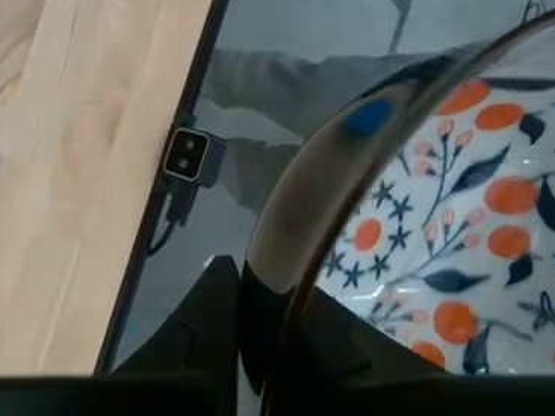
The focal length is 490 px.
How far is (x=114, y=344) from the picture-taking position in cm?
46.4

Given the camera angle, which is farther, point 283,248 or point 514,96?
point 514,96

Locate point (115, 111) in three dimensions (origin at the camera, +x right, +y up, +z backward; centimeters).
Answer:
(-13.8, 8.3, -40.1)

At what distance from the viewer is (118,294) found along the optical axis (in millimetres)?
452

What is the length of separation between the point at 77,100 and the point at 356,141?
0.34 m

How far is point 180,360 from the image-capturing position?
0.201ft

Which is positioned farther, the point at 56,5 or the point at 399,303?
the point at 56,5

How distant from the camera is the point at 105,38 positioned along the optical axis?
0.38m

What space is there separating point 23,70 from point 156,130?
13.5 centimetres

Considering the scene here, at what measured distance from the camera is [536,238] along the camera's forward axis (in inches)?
5.84

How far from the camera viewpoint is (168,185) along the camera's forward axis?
0.45m

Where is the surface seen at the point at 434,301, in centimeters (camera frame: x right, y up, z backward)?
(4.6, -2.8, -15.3)

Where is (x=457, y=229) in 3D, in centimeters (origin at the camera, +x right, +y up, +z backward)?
(5.1, -0.6, -14.9)

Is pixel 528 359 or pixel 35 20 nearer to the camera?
pixel 528 359

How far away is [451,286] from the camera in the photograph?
154 millimetres

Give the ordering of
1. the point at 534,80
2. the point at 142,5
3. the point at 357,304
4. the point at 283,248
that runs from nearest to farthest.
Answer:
the point at 283,248, the point at 534,80, the point at 357,304, the point at 142,5

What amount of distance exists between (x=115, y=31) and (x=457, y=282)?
1.111ft

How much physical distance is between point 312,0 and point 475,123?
1880mm

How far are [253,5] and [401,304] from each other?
63.74 inches

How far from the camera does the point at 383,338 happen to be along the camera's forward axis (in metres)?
0.07

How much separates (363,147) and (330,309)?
27 millimetres

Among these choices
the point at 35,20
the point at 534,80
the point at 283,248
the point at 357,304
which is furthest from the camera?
the point at 35,20

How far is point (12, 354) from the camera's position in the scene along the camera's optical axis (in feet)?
1.24
